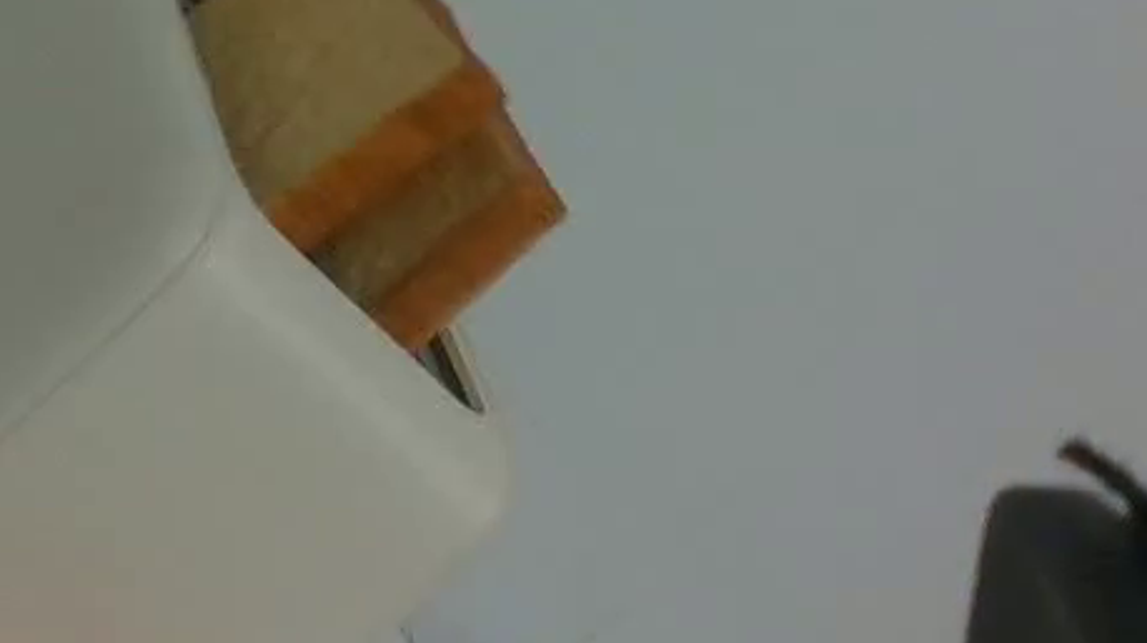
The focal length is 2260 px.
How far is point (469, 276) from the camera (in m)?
0.525
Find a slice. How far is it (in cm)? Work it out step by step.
Position in the image: (419, 256)
Endpoints: (407, 183), (487, 285)
Size in pixels = √((487 - 407)² + (285 - 183)²) = 130 px
Physical size ≈ 3.1 cm
Distance = focal length × physical size / size in pixels = 2260 × 3.1 / 130 = 53.9 cm
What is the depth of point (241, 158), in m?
0.548
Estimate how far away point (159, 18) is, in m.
0.566
